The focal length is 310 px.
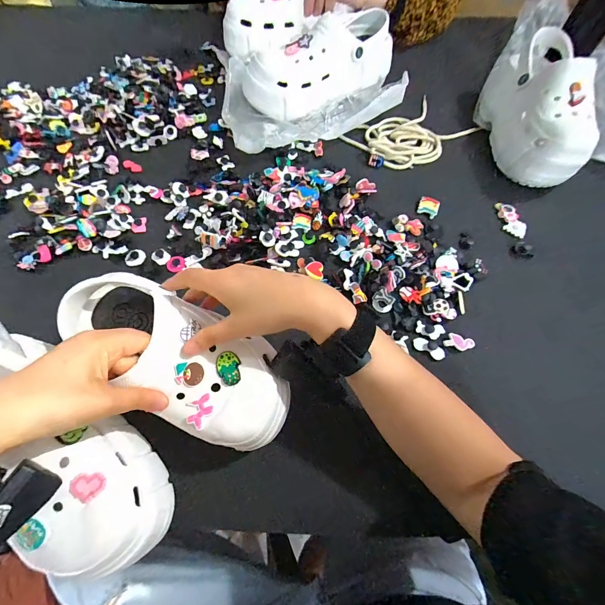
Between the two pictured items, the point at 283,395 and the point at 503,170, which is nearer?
the point at 283,395

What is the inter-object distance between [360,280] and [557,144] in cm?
34.0

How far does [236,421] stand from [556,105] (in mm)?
591

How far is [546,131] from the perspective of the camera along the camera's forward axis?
462 mm

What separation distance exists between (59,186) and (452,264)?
22.86 inches

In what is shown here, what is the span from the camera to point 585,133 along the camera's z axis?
0.456m

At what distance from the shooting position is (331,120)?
0.521 metres

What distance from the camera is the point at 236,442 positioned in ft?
0.856

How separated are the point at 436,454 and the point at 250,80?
23.57 inches

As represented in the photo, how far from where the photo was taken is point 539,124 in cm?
46.2

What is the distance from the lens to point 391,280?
399 mm

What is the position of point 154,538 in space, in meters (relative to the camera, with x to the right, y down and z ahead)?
(-0.125, 0.200, 0.249)

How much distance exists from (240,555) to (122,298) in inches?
16.58

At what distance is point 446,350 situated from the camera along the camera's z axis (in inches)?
14.76

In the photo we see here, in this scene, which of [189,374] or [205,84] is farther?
[205,84]

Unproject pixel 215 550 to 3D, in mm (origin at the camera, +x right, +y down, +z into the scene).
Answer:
(-134, 383, 458)

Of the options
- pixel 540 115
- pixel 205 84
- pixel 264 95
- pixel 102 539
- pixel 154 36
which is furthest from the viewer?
pixel 154 36

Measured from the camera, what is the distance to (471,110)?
597 mm

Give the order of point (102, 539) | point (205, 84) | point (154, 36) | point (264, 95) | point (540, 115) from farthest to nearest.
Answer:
point (154, 36), point (205, 84), point (264, 95), point (540, 115), point (102, 539)

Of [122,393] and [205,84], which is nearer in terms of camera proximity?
[122,393]

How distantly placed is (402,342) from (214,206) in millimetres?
324

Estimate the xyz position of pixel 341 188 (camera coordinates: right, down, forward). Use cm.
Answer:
(5.9, -17.5, 49.0)

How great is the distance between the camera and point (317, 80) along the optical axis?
521 millimetres
